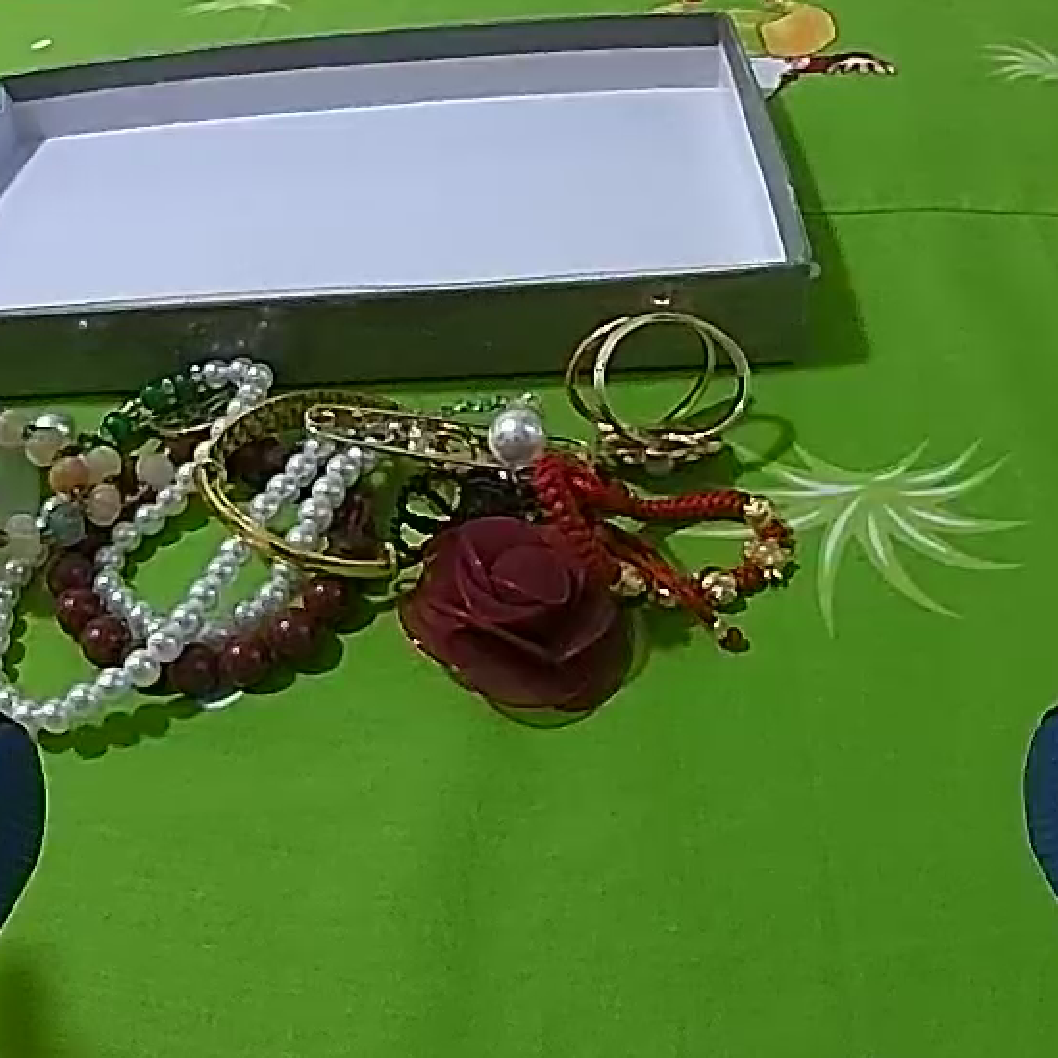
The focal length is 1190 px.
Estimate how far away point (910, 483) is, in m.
0.278
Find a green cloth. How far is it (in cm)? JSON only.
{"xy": [362, 982], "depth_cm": 19.3}
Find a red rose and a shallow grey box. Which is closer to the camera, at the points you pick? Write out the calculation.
Red rose: at (503, 608), depth: about 23.3 cm
Shallow grey box: at (374, 208), depth: about 38.8 cm
Compare the depths: 23.3 < 38.8
Answer: red rose
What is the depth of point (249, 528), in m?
0.256
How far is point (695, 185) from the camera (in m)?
0.387
